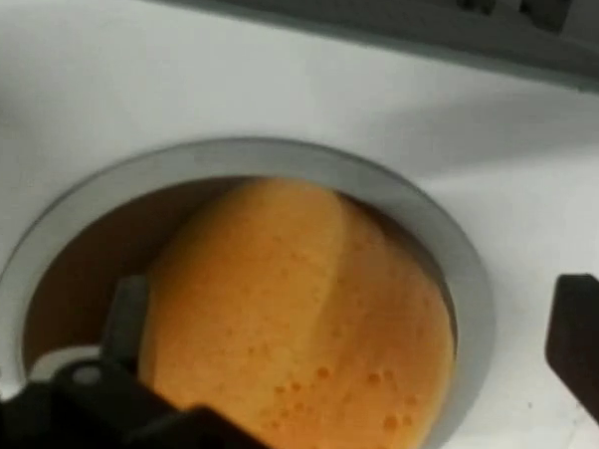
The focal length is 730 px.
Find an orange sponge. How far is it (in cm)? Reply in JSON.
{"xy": [300, 316], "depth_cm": 20.7}
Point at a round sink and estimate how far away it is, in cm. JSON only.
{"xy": [247, 154], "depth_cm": 21.0}
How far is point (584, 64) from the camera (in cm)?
22.2
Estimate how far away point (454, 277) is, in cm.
23.3
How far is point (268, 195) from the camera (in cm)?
21.8
